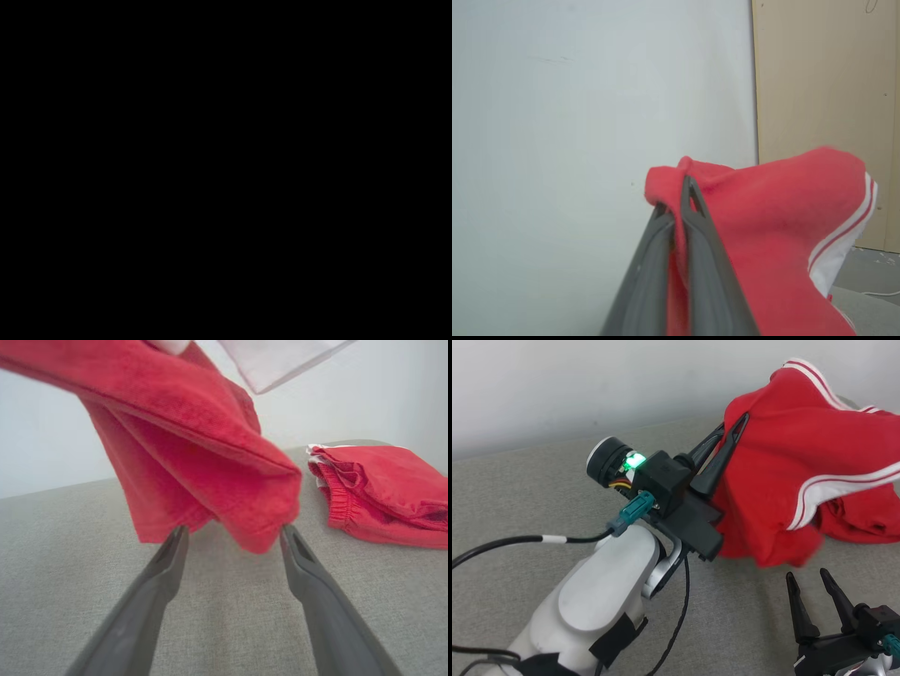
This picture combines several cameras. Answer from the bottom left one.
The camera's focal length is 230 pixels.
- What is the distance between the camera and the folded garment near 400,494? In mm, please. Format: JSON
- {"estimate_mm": 190}
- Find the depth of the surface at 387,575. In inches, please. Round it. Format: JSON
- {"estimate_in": 7}
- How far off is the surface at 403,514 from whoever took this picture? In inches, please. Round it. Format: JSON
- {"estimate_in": 7}
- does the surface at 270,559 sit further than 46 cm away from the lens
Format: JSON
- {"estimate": false}
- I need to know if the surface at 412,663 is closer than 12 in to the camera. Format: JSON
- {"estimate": true}
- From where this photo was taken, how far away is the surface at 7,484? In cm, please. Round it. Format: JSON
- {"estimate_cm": 64}
